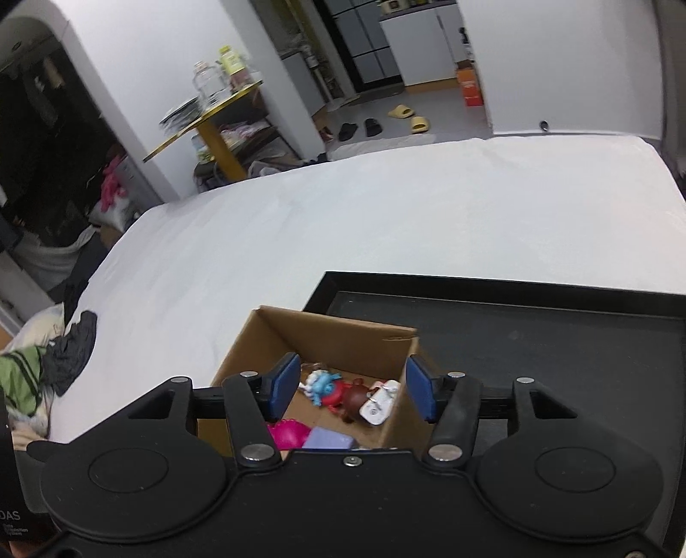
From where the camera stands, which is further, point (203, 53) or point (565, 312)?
point (203, 53)

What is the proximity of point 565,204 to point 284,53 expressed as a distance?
292.8 cm

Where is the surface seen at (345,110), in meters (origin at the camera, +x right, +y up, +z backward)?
(-0.063, 1.519, -2.518)

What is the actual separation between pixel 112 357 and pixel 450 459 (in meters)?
0.760

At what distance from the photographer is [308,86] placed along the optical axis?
256.6 centimetres

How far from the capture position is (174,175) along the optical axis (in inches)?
60.37

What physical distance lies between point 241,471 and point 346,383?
0.240 m

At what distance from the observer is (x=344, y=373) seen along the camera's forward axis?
0.297 m

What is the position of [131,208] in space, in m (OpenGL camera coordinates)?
(-1.705, 0.591, -2.000)

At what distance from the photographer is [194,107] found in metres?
0.848

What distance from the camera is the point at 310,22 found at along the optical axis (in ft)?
7.577

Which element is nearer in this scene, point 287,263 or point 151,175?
point 287,263

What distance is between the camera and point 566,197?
0.360 meters

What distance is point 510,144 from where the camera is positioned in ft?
1.619

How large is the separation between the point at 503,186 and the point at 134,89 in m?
1.768

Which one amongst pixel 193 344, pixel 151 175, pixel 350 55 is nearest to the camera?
pixel 193 344

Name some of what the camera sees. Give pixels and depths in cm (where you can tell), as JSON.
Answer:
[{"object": "box", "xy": [335, 339], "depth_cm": 25.7}, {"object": "yellow-topped side table", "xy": [206, 120]}, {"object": "tray", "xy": [536, 344], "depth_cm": 25.3}]

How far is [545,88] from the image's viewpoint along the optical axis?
991 mm
